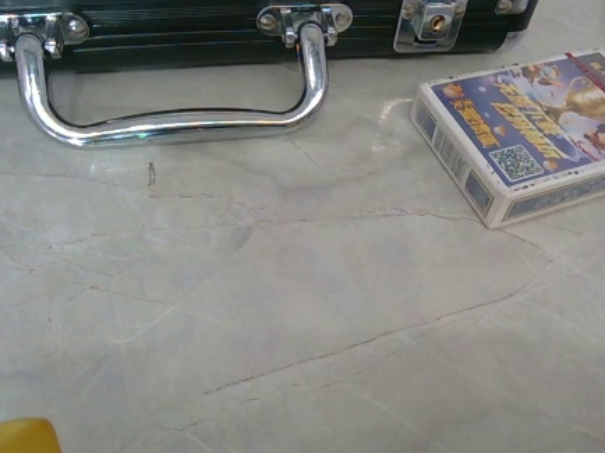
Would shoving the card deck leftward bring it closer to the middle of the picture?
[1] yes
[2] no
[1] yes
If the card deck were pushed directly toward the centre of the photo, which way would it move in the image, right or left?
[1] right
[2] left
[2] left
